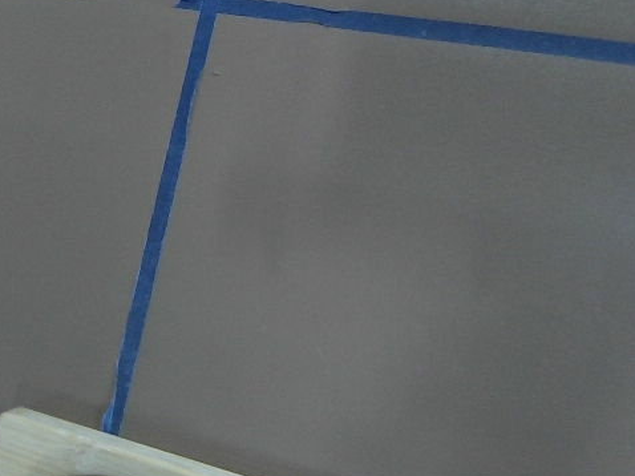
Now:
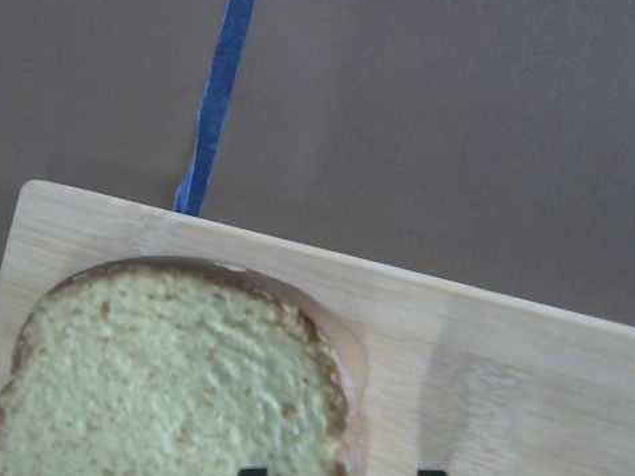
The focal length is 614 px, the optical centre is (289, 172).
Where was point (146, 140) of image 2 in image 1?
[83, 378]
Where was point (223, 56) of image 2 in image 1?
[134, 321]
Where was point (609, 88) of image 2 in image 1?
[374, 360]
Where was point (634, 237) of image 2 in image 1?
[388, 460]
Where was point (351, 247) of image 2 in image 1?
[217, 461]
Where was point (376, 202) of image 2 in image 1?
[233, 430]
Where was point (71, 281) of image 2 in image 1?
out of view
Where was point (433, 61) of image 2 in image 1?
[268, 335]
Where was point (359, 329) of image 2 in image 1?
out of view
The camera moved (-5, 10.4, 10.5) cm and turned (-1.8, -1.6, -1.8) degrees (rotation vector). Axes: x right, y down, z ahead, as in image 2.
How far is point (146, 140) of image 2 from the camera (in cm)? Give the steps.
Same point in image 1: (83, 378)
Lens distortion: small
With the camera's turn undone = (83, 378) rotated by (1.8, 1.6, 1.8) degrees = (98, 349)
Parallax in y = 349 − 140 = 209 px
Pixels from centre = 349 − 172 = 177 px
Depth = (focal length × move down − pixels from centre × move ahead) ÷ parallax = (614 × 10.4 − 177 × 10.5) ÷ 209 = (6385.6 − 1858.5) ÷ 209 = 4527.1 ÷ 209 = 21.7 cm
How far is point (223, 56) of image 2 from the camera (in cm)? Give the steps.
Same point in image 1: (134, 321)
Lens distortion: small
With the camera's turn undone = (134, 321) rotated by (1.8, 1.6, 1.8) degrees = (149, 295)
Parallax in y = 295 − 56 = 239 px
Pixels from centre = 295 − 172 = 123 px
Depth = (focal length × move down − pixels from centre × move ahead) ÷ parallax = (614 × 10.4 − 123 × 10.5) ÷ 239 = (6385.6 − 1291.5) ÷ 239 = 5094.1 ÷ 239 = 21.3 cm
